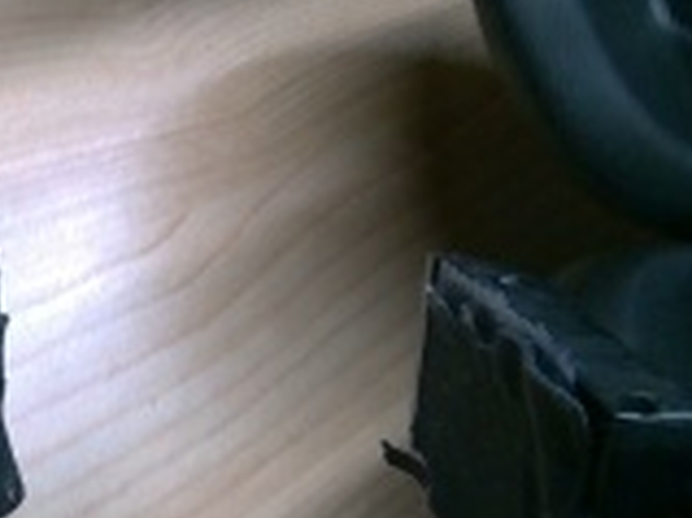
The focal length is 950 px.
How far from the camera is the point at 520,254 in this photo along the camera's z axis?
0.248 meters

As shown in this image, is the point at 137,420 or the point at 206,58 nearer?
the point at 137,420

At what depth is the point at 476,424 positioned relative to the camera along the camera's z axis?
0.098m

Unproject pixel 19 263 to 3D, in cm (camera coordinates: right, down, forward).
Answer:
(-6.1, 0.1, 17.1)

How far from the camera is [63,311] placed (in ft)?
0.563

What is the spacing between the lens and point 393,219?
230mm

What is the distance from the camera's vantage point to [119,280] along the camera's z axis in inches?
7.13

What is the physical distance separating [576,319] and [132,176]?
0.395ft

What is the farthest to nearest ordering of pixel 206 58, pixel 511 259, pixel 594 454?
1. pixel 511 259
2. pixel 206 58
3. pixel 594 454

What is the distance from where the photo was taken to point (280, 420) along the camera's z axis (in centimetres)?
18.9

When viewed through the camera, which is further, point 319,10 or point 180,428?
point 319,10

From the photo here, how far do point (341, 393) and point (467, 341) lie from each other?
0.335 feet

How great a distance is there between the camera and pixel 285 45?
9.23 inches

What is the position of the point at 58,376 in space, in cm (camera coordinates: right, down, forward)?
(-5.2, 2.1, 16.6)

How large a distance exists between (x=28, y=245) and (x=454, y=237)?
0.350 feet

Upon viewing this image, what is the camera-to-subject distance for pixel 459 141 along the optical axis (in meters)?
0.254

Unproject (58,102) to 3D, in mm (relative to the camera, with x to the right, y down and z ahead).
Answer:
(-59, -33, 191)

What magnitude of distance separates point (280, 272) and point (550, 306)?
0.369ft

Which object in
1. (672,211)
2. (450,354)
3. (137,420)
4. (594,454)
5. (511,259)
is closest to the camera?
(594,454)

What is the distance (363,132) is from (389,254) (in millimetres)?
32

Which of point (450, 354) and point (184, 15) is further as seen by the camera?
point (184, 15)

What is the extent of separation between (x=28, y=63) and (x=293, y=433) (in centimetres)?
9.4

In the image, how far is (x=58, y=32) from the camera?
0.198 m
